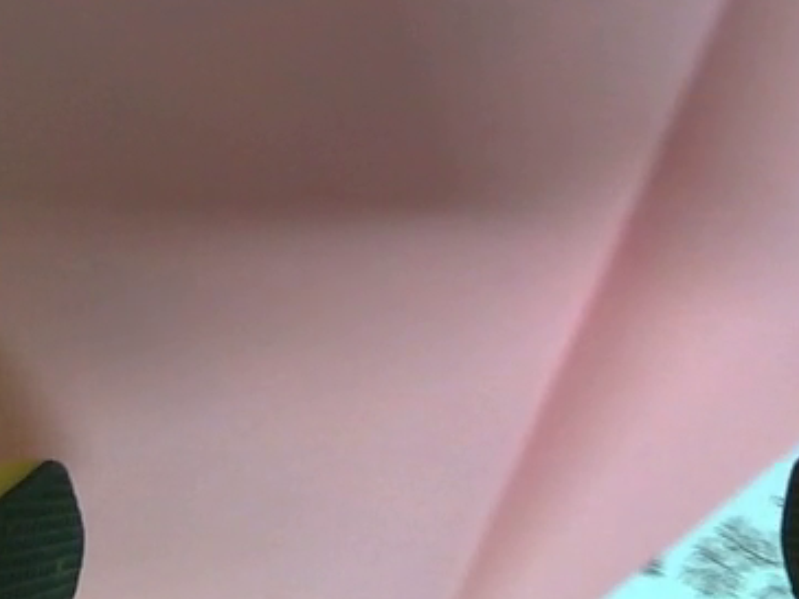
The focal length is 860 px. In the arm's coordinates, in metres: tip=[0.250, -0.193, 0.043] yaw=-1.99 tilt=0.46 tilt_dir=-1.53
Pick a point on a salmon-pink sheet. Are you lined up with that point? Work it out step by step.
Salmon-pink sheet: pixel (437, 82)
Where the gripper would land: (339, 377)
Offset right in the picture ~ 0.014 m
Offset up in the picture ~ 0.041 m
Picture right, in the arm's axes = (cos(yaw), sin(yaw)) = (cos(-1.99), sin(-1.99)) = (-0.407, -0.913)
Picture up, in the arm's axes = (-sin(yaw), cos(yaw)) = (0.913, -0.407)
Move = offset right * picture right + offset up * picture up = 0.014 * (-0.407, -0.913) + 0.041 * (0.913, -0.407) = (0.032, -0.029) m
Target = tip + move = (0.250, -0.193) + (0.032, -0.029) = (0.282, -0.222) m
Length of the move = sqrt(0.032**2 + (-0.029)**2) = 0.043 m
Lined up (within 0.02 m)? 0.043 >= 0.02, so no
